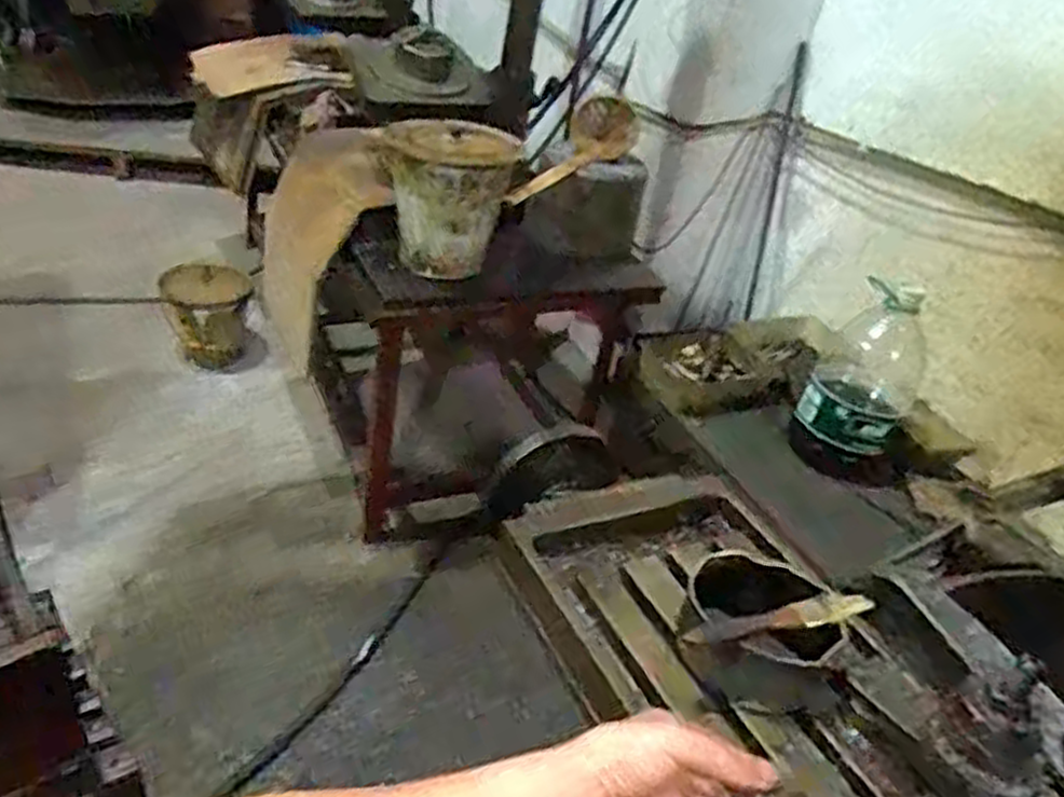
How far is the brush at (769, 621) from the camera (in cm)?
58.7
